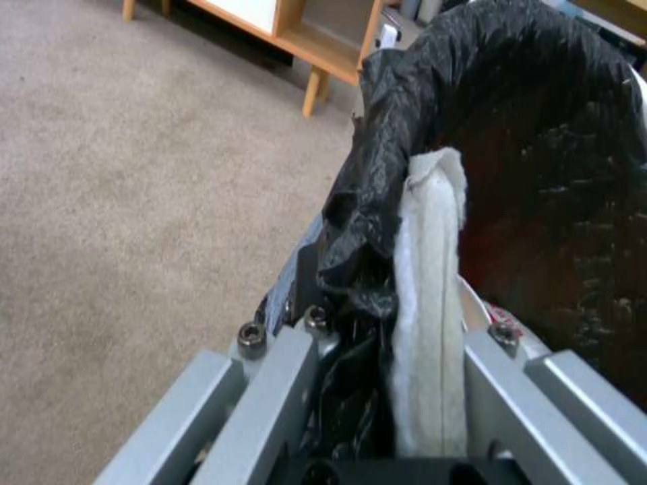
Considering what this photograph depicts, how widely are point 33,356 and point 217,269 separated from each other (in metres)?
0.272

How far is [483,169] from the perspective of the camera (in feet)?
0.588

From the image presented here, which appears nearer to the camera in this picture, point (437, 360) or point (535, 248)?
point (437, 360)

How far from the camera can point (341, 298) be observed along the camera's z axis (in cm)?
9.0

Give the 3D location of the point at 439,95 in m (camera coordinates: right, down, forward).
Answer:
(0.040, -0.037, 0.113)

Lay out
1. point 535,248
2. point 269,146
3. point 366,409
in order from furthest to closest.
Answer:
1. point 269,146
2. point 535,248
3. point 366,409

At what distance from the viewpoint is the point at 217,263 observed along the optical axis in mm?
626

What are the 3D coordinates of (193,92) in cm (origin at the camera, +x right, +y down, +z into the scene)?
(-39.0, -33.1, 98.4)

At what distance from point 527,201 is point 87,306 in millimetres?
572

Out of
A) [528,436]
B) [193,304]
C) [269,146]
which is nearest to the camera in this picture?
[528,436]

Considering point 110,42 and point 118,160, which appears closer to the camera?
point 118,160

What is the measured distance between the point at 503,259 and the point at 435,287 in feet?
0.495

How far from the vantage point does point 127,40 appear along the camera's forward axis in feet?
3.459

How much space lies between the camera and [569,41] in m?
0.140

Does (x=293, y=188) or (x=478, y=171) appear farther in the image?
(x=293, y=188)

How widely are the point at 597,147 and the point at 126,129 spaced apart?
0.879m

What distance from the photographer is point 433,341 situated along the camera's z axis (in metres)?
0.081

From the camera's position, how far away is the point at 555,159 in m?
0.176

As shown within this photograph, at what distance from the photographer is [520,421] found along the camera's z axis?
0.063 m

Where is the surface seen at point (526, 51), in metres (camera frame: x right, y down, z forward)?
(0.085, -0.059, 0.137)

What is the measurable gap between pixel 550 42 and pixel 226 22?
154.2 cm

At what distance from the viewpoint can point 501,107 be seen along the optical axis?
0.155 m

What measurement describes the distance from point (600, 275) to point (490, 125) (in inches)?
3.77
